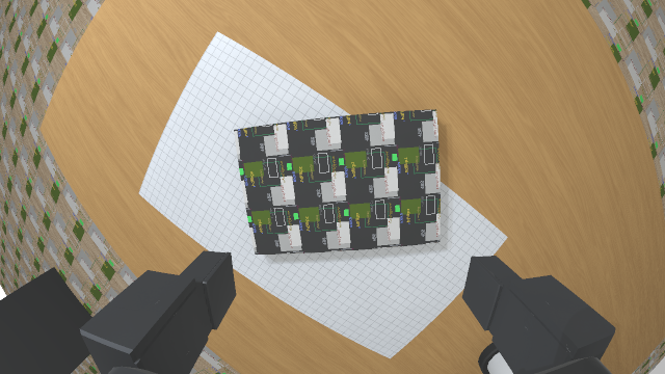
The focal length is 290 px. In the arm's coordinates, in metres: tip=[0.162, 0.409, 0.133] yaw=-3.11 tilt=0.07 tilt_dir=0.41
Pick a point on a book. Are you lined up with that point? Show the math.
Book: pixel (342, 182)
Spot straight below the gripper: (354, 179)
Gap right in the picture ≈ -0.014 m
Gap up in the picture ≈ -0.004 m
Picture right, in the arm's axes = (cos(yaw), sin(yaw)) = (cos(-3.11), sin(-3.11)) = (-1.000, -0.032)
Picture up, in the arm's axes = (-sin(yaw), cos(yaw)) = (0.032, -1.000)
Move = gap right × picture right + gap up × picture up = -0.014 × (-1.000, -0.032) + (-0.004) × (0.032, -1.000) = (0.014, 0.004) m
Goal = tip + move = (0.162, 0.409) + (0.014, 0.004) = (0.176, 0.413) m
Length of the move = √(0.014² + 0.004²) = 0.015 m
Lined up (within 0.02 m)? 0.015 < 0.02, so yes
